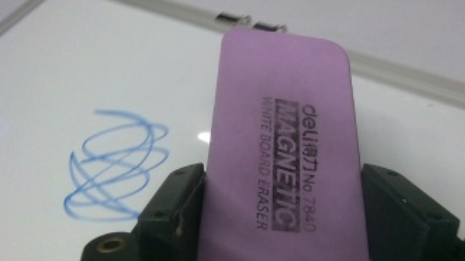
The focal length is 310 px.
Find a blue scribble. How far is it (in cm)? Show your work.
Position in the image: (111, 174)
Edges: (86, 220), (138, 116)
Size in pixels = sqrt((138 - 86)^2 + (220 - 116)^2) = 116 px
Real size: about 7.4 cm
Distance = focal length * real size / size in pixels = 310 * 7.4 / 116 = 19.8 cm
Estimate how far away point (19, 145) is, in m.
0.219
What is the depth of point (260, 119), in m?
0.100
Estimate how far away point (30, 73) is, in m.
0.255
